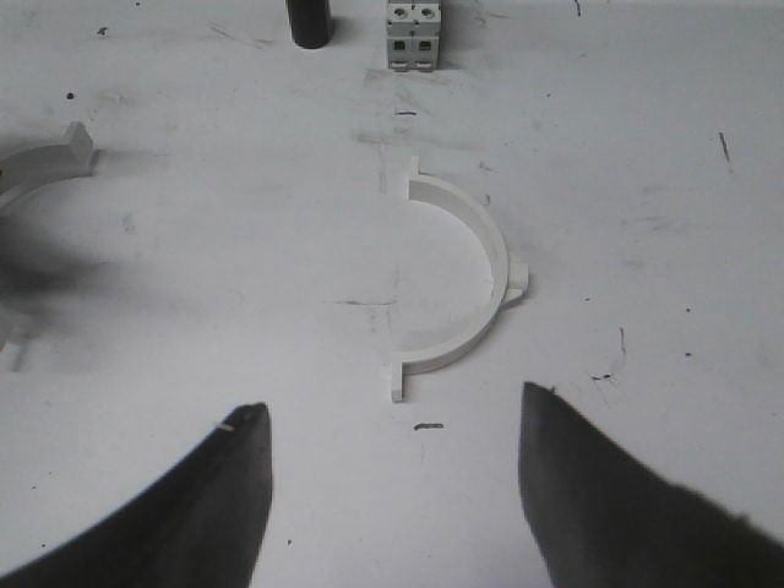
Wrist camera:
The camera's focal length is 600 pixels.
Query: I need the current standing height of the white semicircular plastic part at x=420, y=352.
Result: 2.0 centimeters
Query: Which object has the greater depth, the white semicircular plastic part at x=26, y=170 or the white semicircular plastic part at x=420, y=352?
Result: The white semicircular plastic part at x=26, y=170
